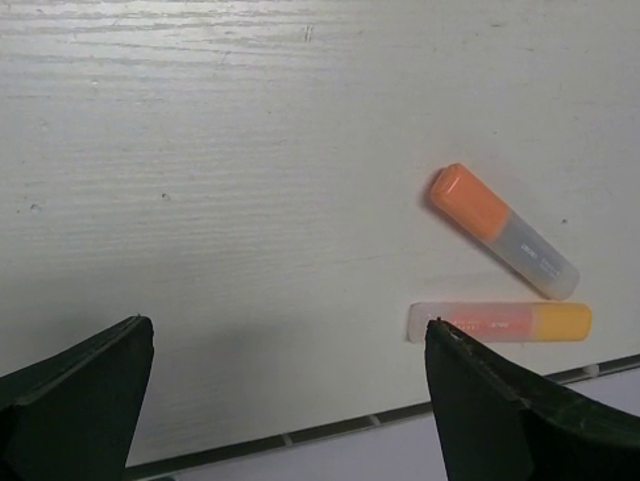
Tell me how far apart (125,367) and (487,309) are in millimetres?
225

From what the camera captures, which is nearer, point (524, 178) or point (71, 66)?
point (71, 66)

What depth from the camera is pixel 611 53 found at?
11.90 inches

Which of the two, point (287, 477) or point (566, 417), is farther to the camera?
point (287, 477)

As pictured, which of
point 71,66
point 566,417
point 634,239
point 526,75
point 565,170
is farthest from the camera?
point 634,239

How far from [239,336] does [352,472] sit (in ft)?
0.366

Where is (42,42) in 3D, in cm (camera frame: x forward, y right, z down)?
(20.7, -11.1, -7.9)

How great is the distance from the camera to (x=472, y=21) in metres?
0.269

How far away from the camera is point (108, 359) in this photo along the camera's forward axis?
115 millimetres

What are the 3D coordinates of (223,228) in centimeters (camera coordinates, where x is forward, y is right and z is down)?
(24.5, -4.6, -0.5)

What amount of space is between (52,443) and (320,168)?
0.618 feet

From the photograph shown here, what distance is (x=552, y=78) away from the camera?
29.2cm

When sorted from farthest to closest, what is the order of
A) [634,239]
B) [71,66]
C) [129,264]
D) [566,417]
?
1. [634,239]
2. [129,264]
3. [71,66]
4. [566,417]

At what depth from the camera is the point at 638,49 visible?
308 millimetres

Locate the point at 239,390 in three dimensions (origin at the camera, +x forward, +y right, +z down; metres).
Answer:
(0.264, -0.042, 0.078)

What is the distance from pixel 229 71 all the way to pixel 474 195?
0.135 metres

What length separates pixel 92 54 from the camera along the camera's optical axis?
0.701 feet

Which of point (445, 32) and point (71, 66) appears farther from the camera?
point (445, 32)

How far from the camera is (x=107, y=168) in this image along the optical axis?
0.732ft

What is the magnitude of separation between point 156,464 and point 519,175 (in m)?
0.252

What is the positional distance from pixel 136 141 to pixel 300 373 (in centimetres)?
14.3

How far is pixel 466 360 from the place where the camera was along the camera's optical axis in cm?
10.8

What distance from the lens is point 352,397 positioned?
11.34 inches
